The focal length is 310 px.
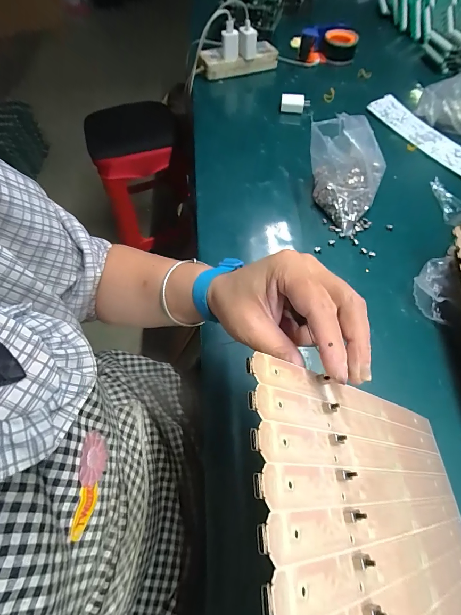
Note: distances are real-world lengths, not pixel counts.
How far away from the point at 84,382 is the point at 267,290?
0.409ft

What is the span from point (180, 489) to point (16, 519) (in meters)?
0.244

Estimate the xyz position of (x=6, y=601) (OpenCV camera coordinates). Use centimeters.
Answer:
(-12.0, 15.7, 17.6)

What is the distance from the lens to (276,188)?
1.743ft

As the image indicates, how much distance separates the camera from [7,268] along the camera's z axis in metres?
0.202

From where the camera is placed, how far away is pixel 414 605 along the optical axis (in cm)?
16.6

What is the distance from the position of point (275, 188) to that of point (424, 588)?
1.675 feet

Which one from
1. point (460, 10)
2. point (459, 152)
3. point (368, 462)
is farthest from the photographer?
point (460, 10)

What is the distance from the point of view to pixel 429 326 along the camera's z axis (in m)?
0.395

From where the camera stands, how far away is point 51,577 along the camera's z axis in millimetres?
202

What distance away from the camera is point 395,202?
0.514 meters

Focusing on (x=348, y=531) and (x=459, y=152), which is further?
(x=459, y=152)

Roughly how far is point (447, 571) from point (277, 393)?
196 millimetres

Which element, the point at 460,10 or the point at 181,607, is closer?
the point at 181,607

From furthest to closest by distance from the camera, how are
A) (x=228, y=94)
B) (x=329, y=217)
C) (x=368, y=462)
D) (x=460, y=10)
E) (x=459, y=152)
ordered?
(x=460, y=10), (x=228, y=94), (x=459, y=152), (x=329, y=217), (x=368, y=462)

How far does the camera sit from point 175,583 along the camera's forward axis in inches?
13.76

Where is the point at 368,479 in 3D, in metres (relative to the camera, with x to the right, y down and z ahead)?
(0.082, 0.101, 0.183)

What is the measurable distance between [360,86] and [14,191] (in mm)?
885

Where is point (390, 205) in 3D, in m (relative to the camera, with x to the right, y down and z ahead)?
(0.270, -0.171, 0.503)

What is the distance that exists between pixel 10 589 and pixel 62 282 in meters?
0.198

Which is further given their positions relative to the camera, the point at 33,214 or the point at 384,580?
the point at 33,214

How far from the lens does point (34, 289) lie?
218 millimetres

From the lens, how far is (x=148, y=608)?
1.109 ft
